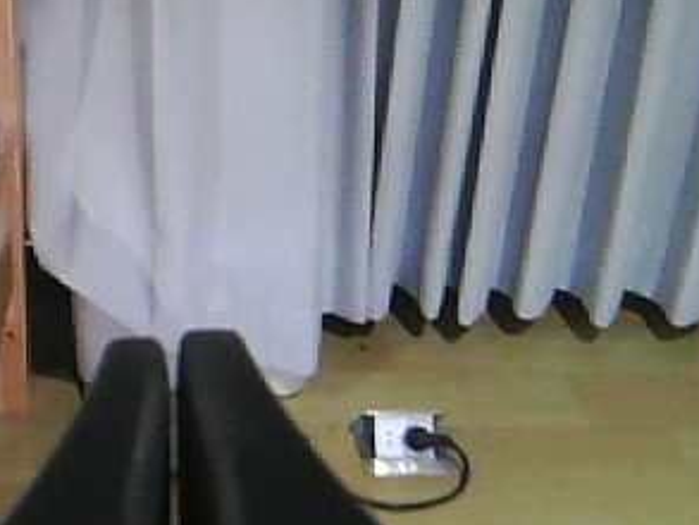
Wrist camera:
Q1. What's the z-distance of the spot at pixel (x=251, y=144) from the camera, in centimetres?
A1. About 153.5 centimetres.

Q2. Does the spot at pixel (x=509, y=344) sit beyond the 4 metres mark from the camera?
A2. Nope.

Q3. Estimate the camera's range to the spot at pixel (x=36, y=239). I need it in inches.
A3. About 58.9 inches.

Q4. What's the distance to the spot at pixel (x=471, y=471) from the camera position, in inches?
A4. About 64.3 inches.

